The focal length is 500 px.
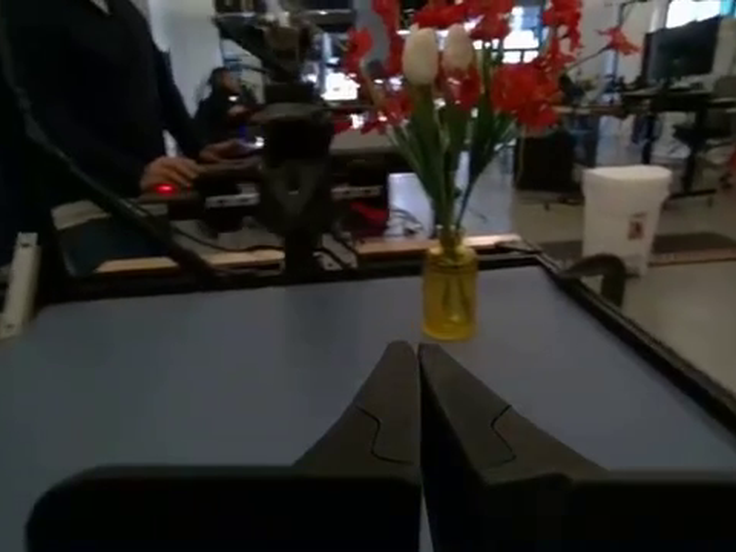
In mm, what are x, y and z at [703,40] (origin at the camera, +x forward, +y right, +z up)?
(4092, 2775, 1951)

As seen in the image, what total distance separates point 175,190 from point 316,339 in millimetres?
708

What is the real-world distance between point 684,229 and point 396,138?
3917 mm

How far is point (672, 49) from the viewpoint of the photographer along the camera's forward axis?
425.2 centimetres

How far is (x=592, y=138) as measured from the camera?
479.0 cm

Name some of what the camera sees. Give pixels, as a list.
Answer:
- person [60,106]

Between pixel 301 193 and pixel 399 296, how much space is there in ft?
0.876

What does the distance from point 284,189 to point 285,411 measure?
0.205 meters

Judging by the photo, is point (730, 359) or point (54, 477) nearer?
point (54, 477)

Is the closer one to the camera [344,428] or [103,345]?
[344,428]

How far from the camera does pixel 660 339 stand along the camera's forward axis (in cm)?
52.1

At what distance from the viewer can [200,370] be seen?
52.7 centimetres

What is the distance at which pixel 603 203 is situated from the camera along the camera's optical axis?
2.818 meters

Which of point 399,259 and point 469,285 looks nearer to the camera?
point 469,285

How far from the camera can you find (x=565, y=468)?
0.056m

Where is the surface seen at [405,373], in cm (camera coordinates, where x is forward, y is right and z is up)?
(8.9, 0.7, -1.7)

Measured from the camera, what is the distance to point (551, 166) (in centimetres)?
482.1

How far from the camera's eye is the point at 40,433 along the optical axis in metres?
0.438
